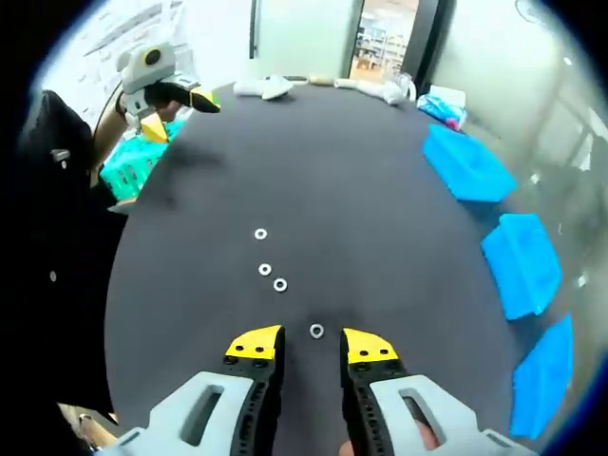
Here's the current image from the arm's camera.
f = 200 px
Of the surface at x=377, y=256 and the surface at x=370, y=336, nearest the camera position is the surface at x=370, y=336.
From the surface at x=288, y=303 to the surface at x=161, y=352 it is 11.4 cm.
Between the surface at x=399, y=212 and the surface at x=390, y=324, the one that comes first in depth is the surface at x=390, y=324.
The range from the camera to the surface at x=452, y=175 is 22.4 cm.
